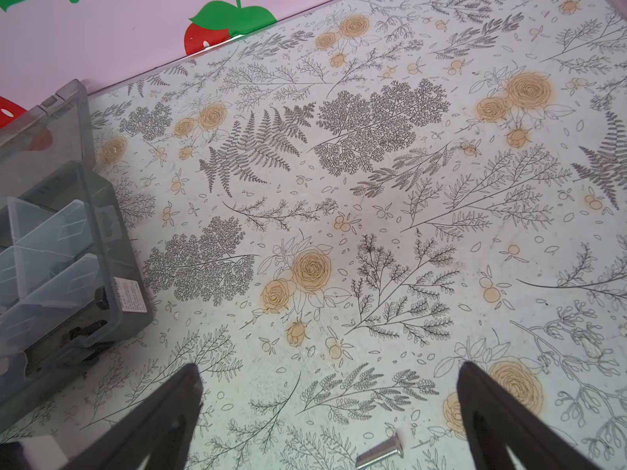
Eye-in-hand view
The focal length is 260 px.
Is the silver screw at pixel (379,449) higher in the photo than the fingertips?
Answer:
No.
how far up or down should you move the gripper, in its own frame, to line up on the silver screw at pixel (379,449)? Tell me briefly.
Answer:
It's 14.5 cm down.
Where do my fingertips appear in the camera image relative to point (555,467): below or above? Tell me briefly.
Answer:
In the camera image, the fingertips are above point (555,467).
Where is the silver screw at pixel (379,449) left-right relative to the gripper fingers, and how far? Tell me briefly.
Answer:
Probably 3.8 cm right.
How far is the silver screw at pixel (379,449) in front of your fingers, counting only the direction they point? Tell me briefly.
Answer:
That'd be 4.9 cm.
